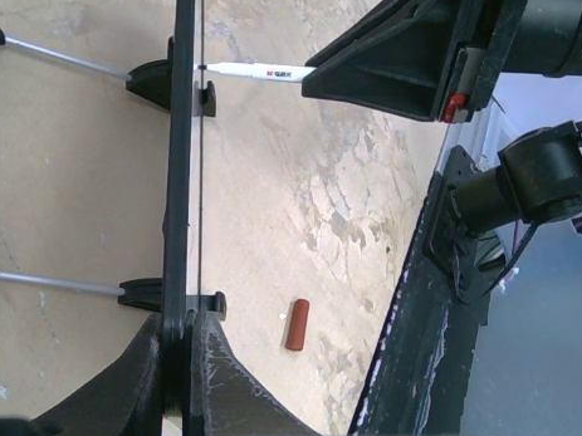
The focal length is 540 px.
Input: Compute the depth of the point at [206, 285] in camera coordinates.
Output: around 37.0 cm
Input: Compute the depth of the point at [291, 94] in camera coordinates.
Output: around 52.1 cm
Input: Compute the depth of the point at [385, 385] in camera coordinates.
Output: around 46.1 cm
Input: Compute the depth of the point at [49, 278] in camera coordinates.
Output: around 28.9 cm
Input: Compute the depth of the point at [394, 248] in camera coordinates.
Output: around 54.8 cm
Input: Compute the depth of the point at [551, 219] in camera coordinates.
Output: around 56.0 cm
